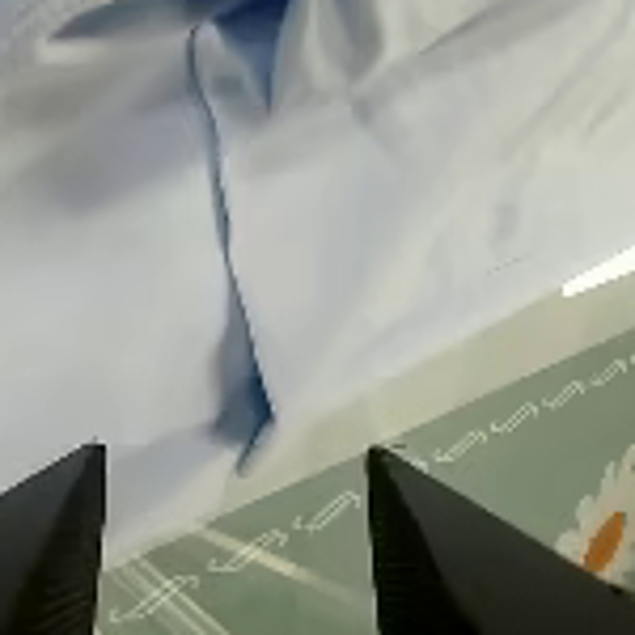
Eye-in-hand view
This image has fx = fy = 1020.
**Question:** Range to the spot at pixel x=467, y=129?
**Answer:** approx. 12.2 inches

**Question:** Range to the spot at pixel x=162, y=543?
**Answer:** approx. 11.1 inches

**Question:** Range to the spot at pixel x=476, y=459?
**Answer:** approx. 15.5 inches

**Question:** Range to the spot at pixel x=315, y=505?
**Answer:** approx. 12.9 inches

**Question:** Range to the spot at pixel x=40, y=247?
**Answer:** approx. 8.5 inches

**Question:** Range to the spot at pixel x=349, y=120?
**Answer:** approx. 10.7 inches

